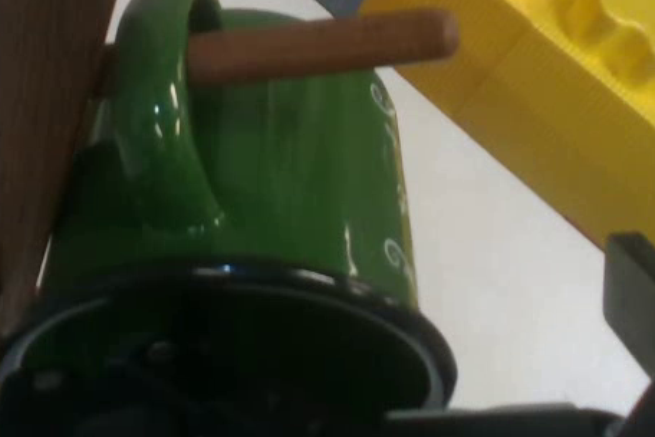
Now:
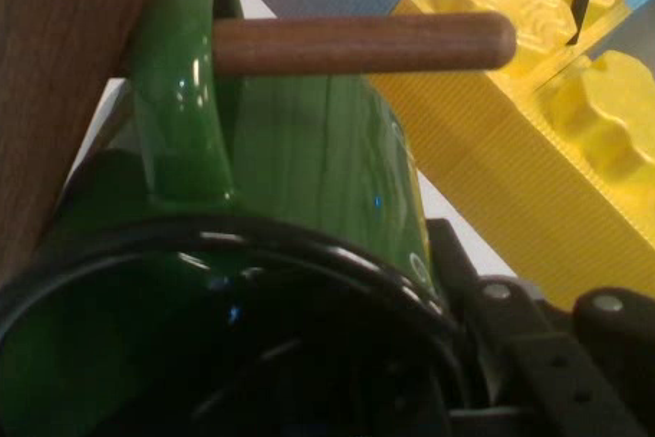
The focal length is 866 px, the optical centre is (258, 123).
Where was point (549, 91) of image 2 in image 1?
[565, 2]
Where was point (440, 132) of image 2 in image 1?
[459, 57]
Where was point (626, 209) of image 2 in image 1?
[652, 113]
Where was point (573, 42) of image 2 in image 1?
out of view
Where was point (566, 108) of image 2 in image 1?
[583, 18]
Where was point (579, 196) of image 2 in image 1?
[603, 105]
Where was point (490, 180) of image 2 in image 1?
[513, 99]
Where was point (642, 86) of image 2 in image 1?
out of view
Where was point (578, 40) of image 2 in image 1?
out of view
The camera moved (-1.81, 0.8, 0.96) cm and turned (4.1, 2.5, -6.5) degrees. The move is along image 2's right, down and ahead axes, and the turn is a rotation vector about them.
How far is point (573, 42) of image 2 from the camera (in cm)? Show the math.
Same point in image 1: out of view, so can't triangulate
Estimated depth ~ 95.4 cm
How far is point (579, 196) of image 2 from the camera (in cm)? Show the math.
Same point in image 1: (603, 105)
Lens distortion: small
With the camera's turn undone = (603, 105) rotated by (-4.1, -2.5, 6.5) degrees = (557, 203)
Parallax in x = 557 - 579 = -22 px
Pixels from centre = 557 - 258 = 299 px
Depth = (focal length * move right - pixels from centre * move ahead) / parallax = (866 * (-1.81) - 299 * 0.96) / (-22) = (-1567.46 - 287.04) / (-22) = -1854.5 / (-22) = 84.3 cm
